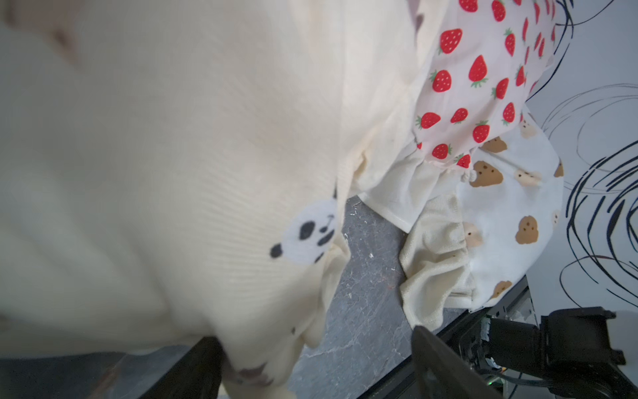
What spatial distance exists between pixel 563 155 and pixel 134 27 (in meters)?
0.736

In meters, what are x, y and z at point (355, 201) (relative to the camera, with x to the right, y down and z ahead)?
(0.043, 0.000, 0.249)

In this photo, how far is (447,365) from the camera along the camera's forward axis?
0.223 ft

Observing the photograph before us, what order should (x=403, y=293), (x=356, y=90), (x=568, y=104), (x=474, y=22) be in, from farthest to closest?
(x=568, y=104)
(x=403, y=293)
(x=474, y=22)
(x=356, y=90)

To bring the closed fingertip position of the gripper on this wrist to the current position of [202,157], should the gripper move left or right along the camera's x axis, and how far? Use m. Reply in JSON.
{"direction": "left", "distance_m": 0.026}

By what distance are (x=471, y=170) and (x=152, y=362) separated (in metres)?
0.318

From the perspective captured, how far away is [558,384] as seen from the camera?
0.274 meters

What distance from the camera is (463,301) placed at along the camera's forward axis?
0.847ft

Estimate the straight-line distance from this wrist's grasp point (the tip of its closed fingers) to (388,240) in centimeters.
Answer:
19.7

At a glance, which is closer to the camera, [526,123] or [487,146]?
[487,146]

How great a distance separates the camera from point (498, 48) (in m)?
0.179

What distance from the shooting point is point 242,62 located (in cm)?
4.8

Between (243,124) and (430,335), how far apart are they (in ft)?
0.297

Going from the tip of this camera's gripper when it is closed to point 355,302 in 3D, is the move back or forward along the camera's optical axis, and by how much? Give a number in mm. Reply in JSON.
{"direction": "forward", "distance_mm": 130}

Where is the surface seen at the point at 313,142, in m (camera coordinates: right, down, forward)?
(-0.001, -0.015, 0.062)

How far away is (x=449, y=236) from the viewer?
27.6 centimetres

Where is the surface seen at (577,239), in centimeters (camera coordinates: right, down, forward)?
(56.1, 7.5, 47.8)

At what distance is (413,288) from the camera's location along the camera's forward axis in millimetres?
259

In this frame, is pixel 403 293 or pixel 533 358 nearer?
pixel 403 293

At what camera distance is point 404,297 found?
256 mm

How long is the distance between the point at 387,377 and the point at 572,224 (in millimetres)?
559

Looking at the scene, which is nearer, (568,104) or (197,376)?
(197,376)

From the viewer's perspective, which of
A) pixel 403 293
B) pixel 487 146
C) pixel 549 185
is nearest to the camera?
pixel 403 293

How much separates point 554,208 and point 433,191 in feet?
0.666

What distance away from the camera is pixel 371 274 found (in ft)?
0.801

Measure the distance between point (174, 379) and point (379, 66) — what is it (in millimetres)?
108

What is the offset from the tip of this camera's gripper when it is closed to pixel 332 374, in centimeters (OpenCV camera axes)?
(1.3, 9.3, 10.2)
